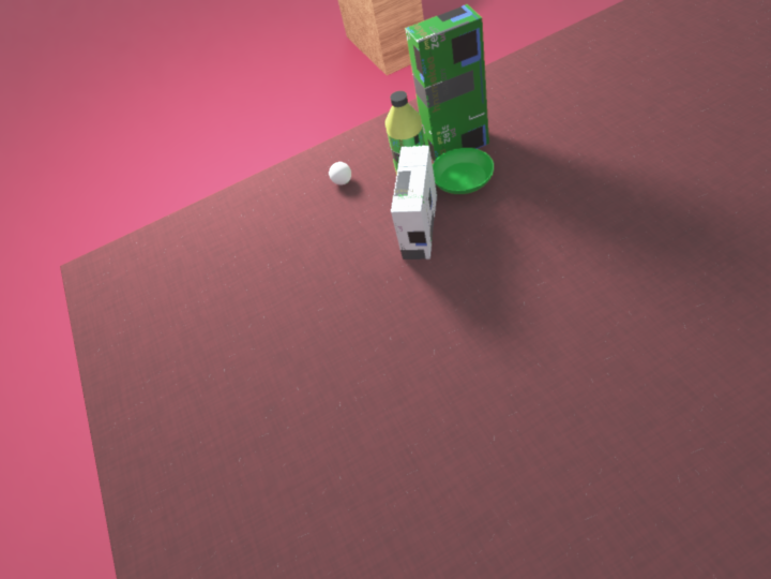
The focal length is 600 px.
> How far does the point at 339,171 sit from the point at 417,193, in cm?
24.6 centimeters.
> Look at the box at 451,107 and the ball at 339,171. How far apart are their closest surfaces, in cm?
15.6 centimeters.
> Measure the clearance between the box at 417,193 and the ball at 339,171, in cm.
13.0 centimeters.
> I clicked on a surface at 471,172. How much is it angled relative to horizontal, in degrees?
0°.
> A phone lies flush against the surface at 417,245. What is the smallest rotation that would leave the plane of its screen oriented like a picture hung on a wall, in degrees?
0°.
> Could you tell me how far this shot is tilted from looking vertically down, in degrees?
39°.
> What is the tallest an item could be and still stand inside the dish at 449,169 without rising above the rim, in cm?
2.2 centimeters.
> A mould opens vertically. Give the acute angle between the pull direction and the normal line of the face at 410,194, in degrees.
0°.
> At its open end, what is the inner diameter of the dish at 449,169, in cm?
11.2 centimeters.
